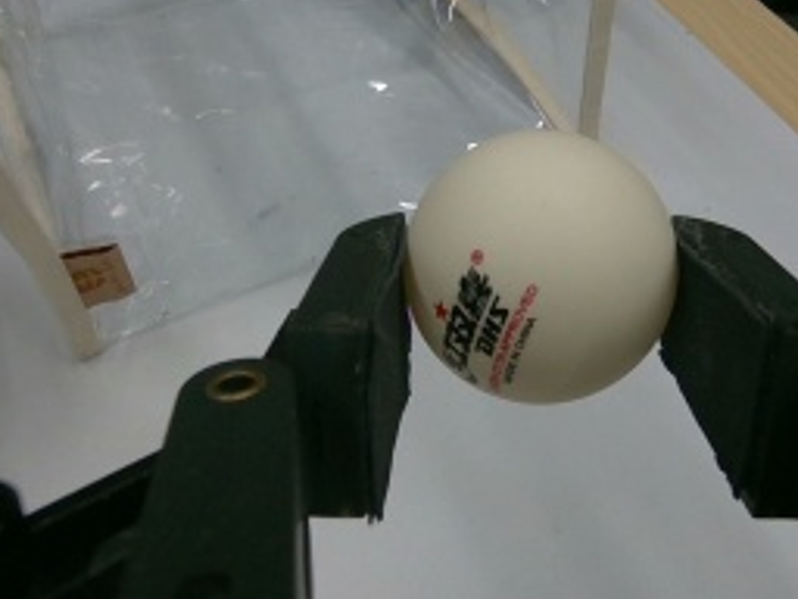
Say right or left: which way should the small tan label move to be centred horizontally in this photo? right
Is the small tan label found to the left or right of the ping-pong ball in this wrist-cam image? left
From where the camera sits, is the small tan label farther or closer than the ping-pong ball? farther
